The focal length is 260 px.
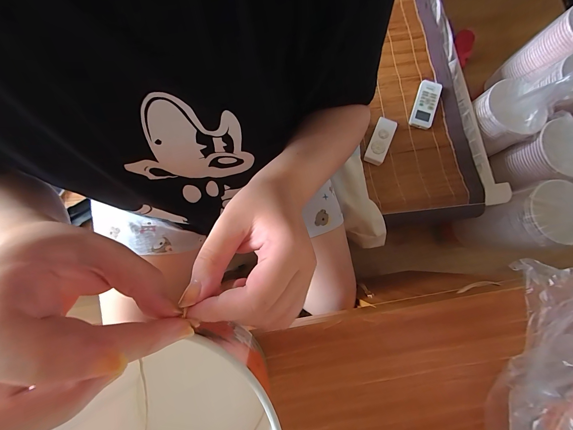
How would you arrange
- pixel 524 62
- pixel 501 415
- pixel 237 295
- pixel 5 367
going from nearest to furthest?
pixel 5 367 < pixel 237 295 < pixel 501 415 < pixel 524 62

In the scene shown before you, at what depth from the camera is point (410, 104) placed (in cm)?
67.1

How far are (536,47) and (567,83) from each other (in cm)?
22.8

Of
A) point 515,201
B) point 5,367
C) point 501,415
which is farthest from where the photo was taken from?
point 515,201

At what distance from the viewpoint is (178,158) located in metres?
0.264

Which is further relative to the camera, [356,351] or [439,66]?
[439,66]

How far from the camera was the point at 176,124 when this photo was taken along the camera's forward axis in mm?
238

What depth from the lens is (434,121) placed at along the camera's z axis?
665 millimetres

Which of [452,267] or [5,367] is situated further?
[452,267]

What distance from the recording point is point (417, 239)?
94.5 cm

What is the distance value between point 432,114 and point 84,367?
77.5 centimetres

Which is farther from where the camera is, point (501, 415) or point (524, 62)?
point (524, 62)

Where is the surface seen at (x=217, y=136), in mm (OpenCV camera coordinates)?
(-68, -77, 254)

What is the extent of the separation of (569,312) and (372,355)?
0.204 meters

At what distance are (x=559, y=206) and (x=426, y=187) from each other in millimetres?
315

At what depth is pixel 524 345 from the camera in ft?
0.902

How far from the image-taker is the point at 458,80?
0.681 metres

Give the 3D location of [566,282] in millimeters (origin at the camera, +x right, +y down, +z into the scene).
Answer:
(307, 74, 283)

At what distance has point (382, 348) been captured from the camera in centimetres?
27.7

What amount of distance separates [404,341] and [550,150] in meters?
0.700

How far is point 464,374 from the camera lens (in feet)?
0.890

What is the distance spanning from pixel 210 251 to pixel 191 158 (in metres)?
0.142

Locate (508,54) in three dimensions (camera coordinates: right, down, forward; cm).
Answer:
(98.1, -70.8, 113.8)
